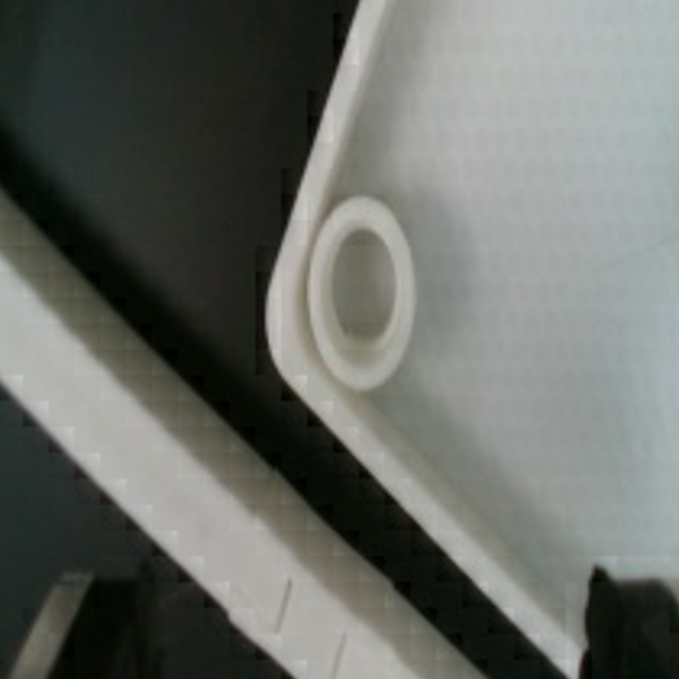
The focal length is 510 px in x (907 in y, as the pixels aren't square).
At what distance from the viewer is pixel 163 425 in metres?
0.169

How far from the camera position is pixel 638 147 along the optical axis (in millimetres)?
173

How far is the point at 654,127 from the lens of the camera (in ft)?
0.563

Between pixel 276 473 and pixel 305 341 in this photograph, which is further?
pixel 276 473

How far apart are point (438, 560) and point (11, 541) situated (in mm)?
170

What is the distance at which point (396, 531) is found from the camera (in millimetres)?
191

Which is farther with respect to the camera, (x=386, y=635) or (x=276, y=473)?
(x=276, y=473)

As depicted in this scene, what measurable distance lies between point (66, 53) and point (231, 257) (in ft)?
0.243

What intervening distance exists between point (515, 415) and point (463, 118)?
0.204 feet

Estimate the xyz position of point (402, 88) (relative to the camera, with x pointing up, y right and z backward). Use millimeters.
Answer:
(49, 22, -178)

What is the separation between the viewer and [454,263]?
0.594ft

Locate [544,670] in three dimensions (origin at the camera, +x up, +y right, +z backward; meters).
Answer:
(-0.069, 0.076, -0.190)

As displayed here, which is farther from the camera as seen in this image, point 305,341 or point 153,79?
point 153,79

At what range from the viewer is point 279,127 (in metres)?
0.184

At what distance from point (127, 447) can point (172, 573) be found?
4.6 cm

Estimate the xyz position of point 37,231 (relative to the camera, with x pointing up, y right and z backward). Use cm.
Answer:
(2.3, -11.5, -19.4)

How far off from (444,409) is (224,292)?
0.085 meters

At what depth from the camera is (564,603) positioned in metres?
0.187

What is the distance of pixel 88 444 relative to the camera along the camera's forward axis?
0.169 m

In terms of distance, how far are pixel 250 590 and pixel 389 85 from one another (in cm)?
10.7

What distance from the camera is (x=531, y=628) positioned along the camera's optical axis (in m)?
0.165
